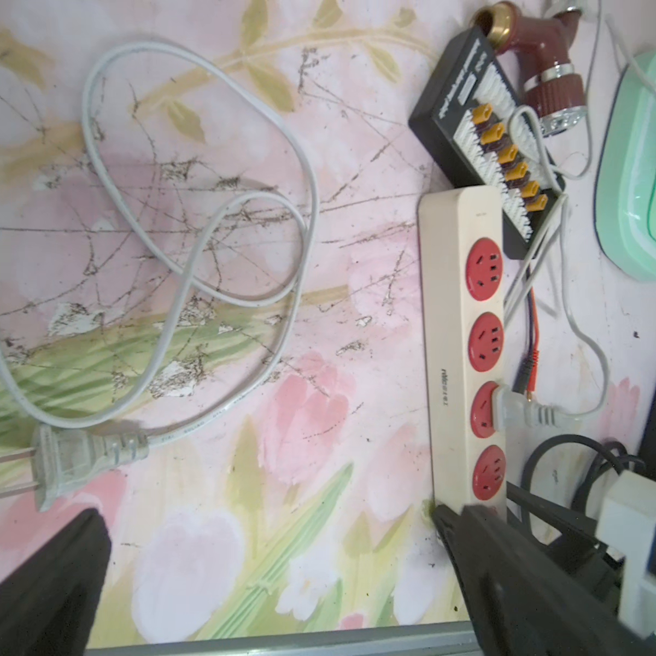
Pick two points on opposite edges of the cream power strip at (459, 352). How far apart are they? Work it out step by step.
Physical span ≈ 4.9 cm
Endpoints: (426, 353), (502, 351)
Span in pixels = √((502 − 426)² + (353 − 351)²) = 76 px
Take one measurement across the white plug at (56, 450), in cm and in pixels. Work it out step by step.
Physical span ≈ 2.8 cm
Endpoints: (41, 423), (77, 489)
Span in pixels = √((77 − 41)² + (489 − 423)²) = 75 px
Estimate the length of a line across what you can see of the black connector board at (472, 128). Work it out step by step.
Physical span ≈ 13.4 cm
Endpoints: (437, 62), (531, 237)
Span in pixels = √((531 − 437)² + (237 − 62)²) = 199 px
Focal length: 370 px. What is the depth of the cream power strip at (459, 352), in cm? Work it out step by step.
Depth = focal length × physical span / span in pixels = 370 × 4.9 / 76 = 23.9 cm
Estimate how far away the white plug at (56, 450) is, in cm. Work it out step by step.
Depth = focal length × physical span / span in pixels = 370 × 2.8 / 75 = 13.8 cm
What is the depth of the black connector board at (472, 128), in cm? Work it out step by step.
Depth = focal length × physical span / span in pixels = 370 × 13.4 / 199 = 24.9 cm
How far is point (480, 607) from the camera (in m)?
0.088
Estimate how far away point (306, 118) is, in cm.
19.7
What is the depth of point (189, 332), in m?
0.181
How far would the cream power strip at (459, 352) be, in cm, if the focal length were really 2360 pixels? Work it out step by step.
Depth = focal length × physical span / span in pixels = 2360 × 4.9 / 76 = 152.2 cm
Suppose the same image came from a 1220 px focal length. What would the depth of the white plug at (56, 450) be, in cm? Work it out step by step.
Depth = focal length × physical span / span in pixels = 1220 × 2.8 / 75 = 45.5 cm
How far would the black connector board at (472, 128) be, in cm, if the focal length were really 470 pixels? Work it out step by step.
Depth = focal length × physical span / span in pixels = 470 × 13.4 / 199 = 31.6 cm
